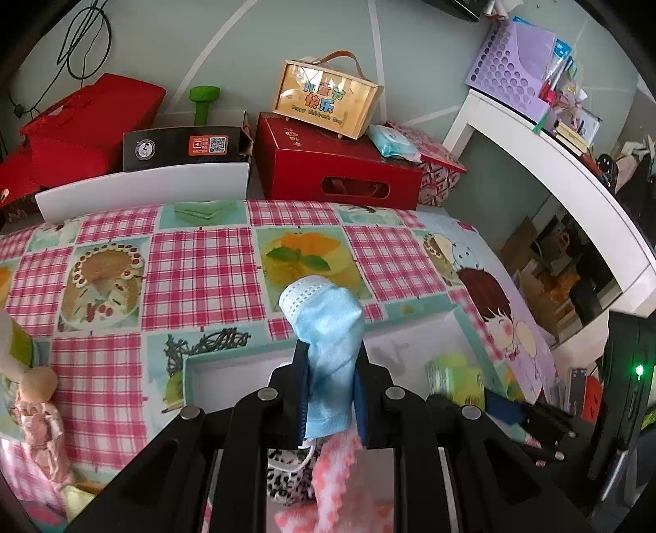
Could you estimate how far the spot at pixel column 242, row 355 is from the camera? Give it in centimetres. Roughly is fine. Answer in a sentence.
The camera is separated from the spot at pixel column 242, row 355 by 18 cm.

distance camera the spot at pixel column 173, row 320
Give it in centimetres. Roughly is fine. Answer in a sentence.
The distance between the lens and the spot at pixel column 173, row 320 is 20 cm.

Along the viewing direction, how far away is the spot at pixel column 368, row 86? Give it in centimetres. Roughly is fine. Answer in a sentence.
The z-distance from the camera to the spot at pixel column 368, row 86 is 36 cm.

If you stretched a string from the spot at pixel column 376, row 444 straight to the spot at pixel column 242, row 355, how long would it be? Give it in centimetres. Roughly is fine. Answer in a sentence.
The distance separating the spot at pixel column 376, row 444 and the spot at pixel column 242, row 355 is roughly 14 cm.

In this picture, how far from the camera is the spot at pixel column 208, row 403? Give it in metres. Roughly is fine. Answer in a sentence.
The camera sees the spot at pixel column 208, row 403 at a depth of 0.16 m.

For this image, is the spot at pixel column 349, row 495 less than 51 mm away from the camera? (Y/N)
N

